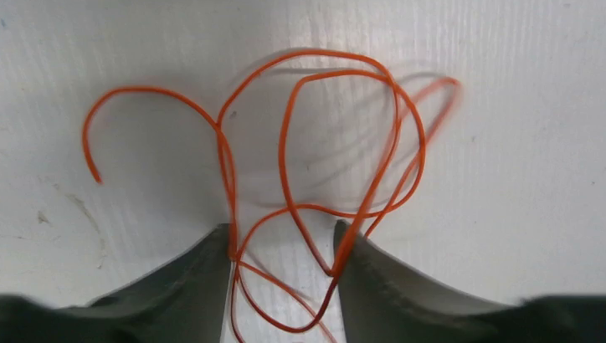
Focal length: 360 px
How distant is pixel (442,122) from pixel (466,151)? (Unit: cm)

approx. 1.8 cm

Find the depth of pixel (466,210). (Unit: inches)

approx. 6.6 in

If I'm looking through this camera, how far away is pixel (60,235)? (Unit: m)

approx. 0.139 m

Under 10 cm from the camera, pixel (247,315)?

no

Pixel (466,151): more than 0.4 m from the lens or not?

no

